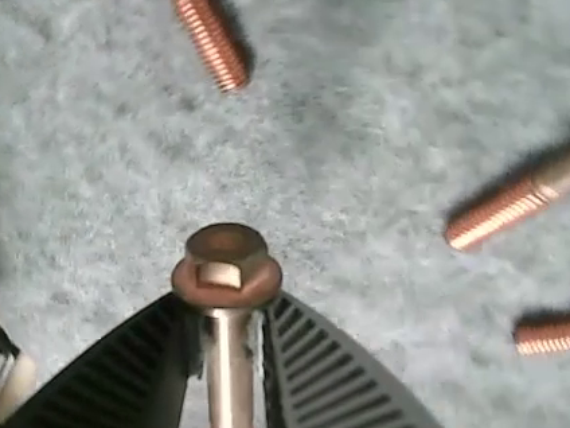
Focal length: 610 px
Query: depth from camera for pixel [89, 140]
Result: 0.176 meters
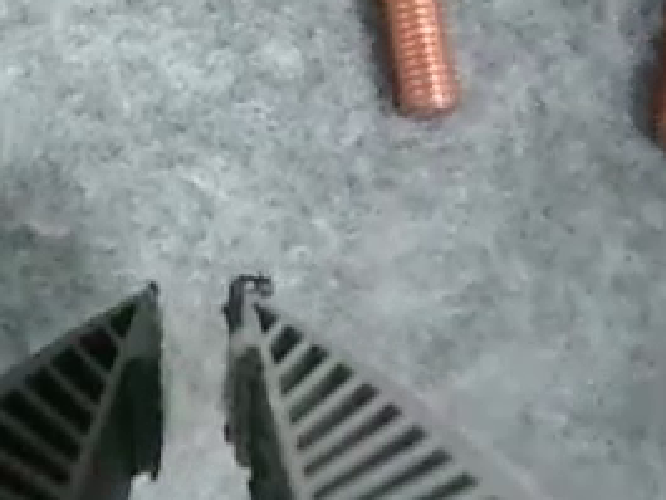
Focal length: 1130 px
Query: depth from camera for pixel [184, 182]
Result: 0.160 meters
